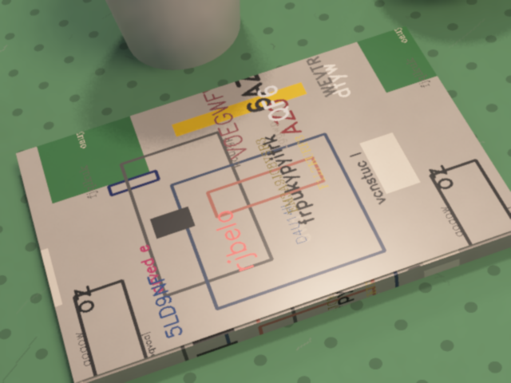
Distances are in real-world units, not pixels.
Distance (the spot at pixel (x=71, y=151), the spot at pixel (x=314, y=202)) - 11.4 centimetres.
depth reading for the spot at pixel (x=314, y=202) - 48.2 centimetres.
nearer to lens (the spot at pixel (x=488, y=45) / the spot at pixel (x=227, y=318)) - The spot at pixel (x=227, y=318).
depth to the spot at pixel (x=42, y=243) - 48.7 centimetres.
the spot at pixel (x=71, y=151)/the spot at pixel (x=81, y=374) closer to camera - The spot at pixel (x=81, y=374).
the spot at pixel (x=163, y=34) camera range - 53.6 centimetres.
